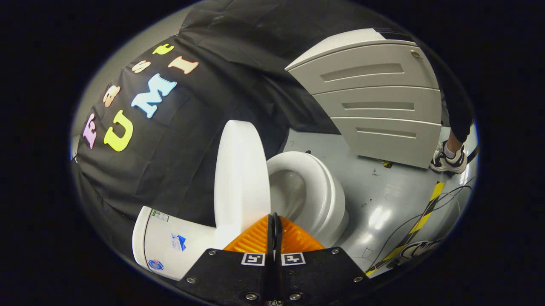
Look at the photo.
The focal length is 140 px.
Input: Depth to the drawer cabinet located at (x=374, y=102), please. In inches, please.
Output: 10.3 inches
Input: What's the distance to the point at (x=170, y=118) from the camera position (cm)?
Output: 74.3 centimetres
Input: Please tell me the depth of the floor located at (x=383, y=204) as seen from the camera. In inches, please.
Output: 16.7 inches
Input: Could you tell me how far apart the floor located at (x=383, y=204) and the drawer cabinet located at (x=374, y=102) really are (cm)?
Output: 46.1 centimetres
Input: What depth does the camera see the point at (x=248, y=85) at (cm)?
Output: 92.6 centimetres
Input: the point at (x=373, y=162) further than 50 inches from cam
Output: No
